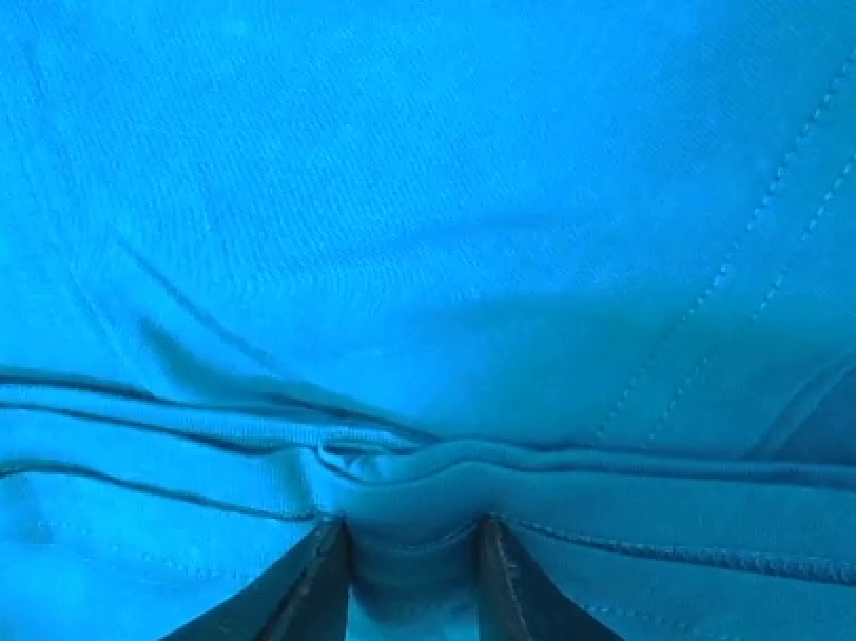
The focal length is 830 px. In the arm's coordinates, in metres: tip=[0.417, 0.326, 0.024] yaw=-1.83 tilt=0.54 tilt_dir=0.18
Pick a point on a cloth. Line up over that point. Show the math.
Cloth: at (673, 254)
Where the gripper would land: (411, 541)
Error right in the image ≈ 0.041 m
Error up in the image ≈ 0.053 m
Image right, in the arm's axes = (cos(yaw), sin(yaw)) = (cos(-1.83), sin(-1.83)) = (-0.256, -0.967)
Image up, in the arm's axes = (-sin(yaw), cos(yaw)) = (0.967, -0.256)
Move = error right · image right + error up · image up = 0.041 · (-0.256, -0.967) + 0.053 · (0.967, -0.256) = (0.041, -0.053) m
New position = tip + move = (0.417, 0.326) + (0.041, -0.053) = (0.458, 0.273) m
Distance to move = √(0.041² + (-0.053)²) = 0.067 m
Lined up before moving (within 0.02 m)? 0.067 ≥ 0.02, so no
